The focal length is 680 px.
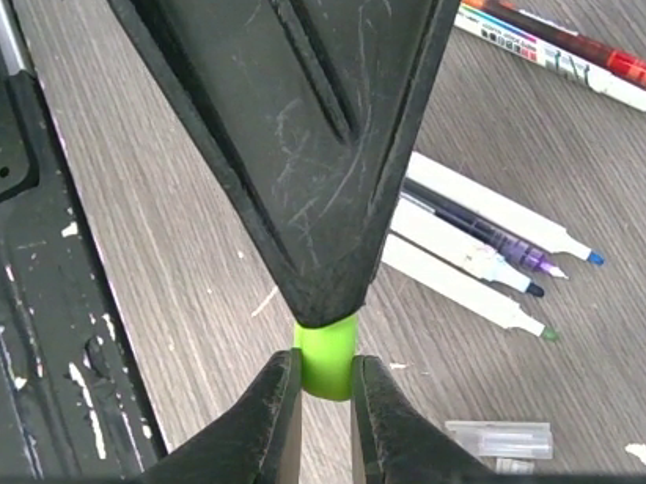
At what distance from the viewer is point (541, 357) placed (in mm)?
288

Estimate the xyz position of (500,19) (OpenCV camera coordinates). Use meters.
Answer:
(0.084, -0.105, 0.327)

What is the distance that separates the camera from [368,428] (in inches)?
3.85

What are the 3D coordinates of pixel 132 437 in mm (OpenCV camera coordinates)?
(-90, 93, 318)

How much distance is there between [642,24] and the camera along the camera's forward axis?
318 mm

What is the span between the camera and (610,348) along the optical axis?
0.929ft

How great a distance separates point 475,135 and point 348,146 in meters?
0.21

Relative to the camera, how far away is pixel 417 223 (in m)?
0.30

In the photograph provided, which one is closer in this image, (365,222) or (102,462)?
(365,222)

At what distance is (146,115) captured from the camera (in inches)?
14.32

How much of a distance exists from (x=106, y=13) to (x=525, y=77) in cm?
23.0

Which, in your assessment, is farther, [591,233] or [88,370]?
[88,370]

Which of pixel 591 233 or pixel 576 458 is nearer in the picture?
pixel 576 458

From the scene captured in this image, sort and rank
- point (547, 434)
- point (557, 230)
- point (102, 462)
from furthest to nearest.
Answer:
point (102, 462)
point (557, 230)
point (547, 434)

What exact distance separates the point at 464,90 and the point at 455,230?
74mm

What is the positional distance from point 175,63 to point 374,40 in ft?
0.11

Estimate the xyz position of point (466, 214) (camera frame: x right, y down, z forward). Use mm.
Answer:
(65, -12, 307)

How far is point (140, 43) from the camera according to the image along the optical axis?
0.11m

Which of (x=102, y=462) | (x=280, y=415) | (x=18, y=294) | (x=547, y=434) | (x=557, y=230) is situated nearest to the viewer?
(x=280, y=415)

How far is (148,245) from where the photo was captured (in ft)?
1.13

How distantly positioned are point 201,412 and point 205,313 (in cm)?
4.7

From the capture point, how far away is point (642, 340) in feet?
0.92

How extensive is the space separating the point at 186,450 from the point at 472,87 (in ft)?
0.90
